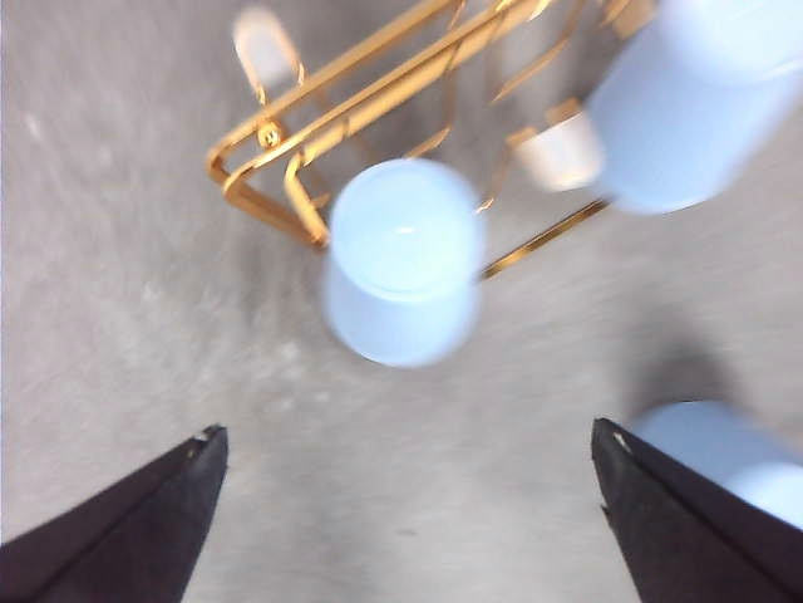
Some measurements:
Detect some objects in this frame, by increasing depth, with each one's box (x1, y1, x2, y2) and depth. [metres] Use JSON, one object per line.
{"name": "light blue cup", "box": [324, 158, 484, 367], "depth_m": 0.221}
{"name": "light blue cup", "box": [587, 0, 803, 214], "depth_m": 0.241}
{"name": "light blue cup", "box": [632, 402, 803, 530], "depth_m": 0.289}

